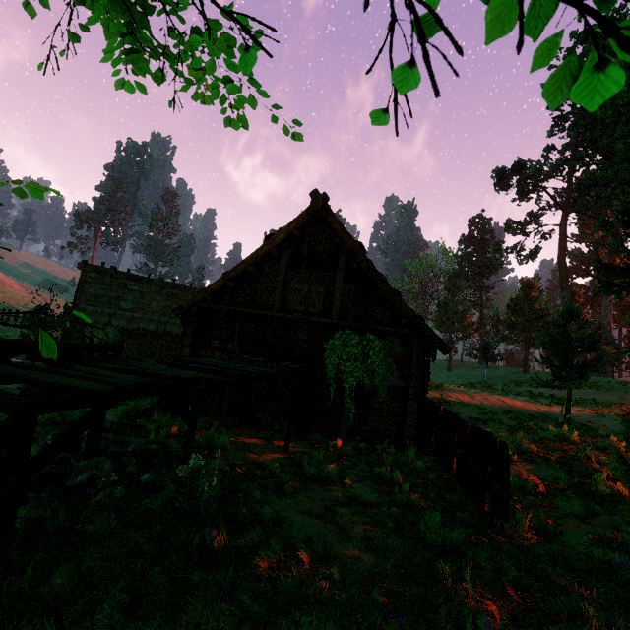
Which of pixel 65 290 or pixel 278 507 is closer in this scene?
pixel 278 507

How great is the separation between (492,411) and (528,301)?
85.3 feet

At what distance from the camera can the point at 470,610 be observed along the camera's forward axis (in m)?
2.65

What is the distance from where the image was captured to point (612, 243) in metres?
26.9

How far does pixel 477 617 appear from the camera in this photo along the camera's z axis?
8.38ft

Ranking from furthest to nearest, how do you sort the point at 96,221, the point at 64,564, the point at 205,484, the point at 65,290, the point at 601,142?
the point at 65,290 → the point at 96,221 → the point at 601,142 → the point at 205,484 → the point at 64,564

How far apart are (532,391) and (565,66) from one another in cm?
3442

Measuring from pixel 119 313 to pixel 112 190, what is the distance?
57837mm

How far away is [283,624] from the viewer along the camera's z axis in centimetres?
235

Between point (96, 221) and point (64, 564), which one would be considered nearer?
point (64, 564)

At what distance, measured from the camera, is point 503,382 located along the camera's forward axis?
1340 inches

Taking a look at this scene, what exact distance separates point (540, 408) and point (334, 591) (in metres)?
23.7

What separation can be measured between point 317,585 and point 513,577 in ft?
6.71

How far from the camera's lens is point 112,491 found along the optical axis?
12.5 feet

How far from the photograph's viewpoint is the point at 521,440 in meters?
10.2

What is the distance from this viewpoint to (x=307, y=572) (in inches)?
113

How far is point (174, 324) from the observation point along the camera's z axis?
2778 cm

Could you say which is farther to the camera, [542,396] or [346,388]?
[542,396]

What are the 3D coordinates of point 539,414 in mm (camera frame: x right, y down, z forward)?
(12608, 5600, 17656)

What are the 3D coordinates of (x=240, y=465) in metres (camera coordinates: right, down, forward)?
(-1.33, 2.69, 5.64)

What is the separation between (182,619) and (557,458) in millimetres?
9617

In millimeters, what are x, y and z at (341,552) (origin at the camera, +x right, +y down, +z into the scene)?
(273, 2490, 3299)

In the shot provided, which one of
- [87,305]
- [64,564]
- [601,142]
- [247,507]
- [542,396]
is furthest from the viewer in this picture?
[601,142]
